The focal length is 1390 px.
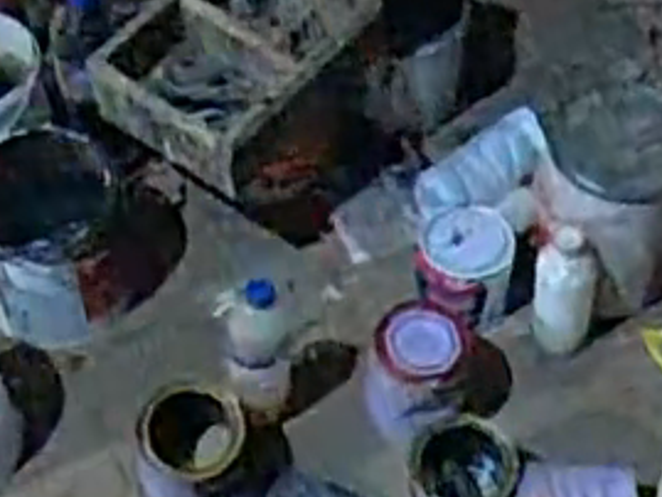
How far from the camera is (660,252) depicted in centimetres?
166.7

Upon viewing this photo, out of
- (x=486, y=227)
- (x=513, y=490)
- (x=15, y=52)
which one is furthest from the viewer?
(x=15, y=52)

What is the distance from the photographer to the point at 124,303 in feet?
5.69

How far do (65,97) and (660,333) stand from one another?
817 mm

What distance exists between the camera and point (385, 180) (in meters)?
1.86

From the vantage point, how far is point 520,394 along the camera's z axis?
1.65 metres

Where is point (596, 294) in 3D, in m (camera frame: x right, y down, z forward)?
(0.320, 0.055, 1.664)

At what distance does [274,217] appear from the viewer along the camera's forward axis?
183.5cm

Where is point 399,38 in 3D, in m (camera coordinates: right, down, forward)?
(0.092, -0.280, 1.841)

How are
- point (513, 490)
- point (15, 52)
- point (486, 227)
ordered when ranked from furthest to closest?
point (15, 52) → point (486, 227) → point (513, 490)

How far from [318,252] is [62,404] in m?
0.37

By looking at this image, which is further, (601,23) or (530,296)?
(601,23)

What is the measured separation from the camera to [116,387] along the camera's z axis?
171.8cm

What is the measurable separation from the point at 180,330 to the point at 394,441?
0.31m

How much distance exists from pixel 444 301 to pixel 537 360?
0.450 feet

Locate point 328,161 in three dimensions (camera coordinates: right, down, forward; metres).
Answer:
(-0.002, -0.115, 1.826)

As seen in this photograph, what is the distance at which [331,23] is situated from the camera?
1.78m

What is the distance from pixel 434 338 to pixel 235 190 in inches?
13.05

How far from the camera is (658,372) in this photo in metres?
1.68

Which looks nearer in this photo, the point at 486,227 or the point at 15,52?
the point at 486,227

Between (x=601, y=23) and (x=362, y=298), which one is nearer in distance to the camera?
(x=362, y=298)

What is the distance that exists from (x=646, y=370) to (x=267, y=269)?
49.4 centimetres

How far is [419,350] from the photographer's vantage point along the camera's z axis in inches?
63.21
